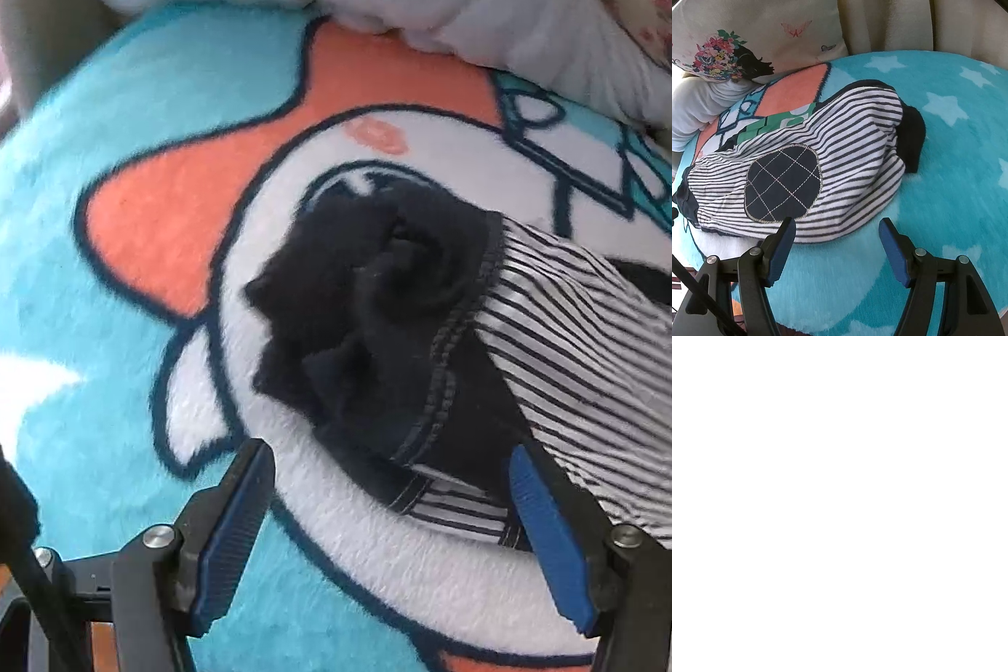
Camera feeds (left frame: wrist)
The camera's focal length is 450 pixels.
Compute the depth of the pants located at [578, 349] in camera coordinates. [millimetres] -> about 162 mm
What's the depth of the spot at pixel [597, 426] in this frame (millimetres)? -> about 165 mm
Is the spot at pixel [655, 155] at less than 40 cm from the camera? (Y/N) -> Y
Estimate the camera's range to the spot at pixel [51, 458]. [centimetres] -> about 16.0 cm
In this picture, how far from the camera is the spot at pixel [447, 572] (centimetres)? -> about 15.6 cm
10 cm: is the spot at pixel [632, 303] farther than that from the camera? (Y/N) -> Y
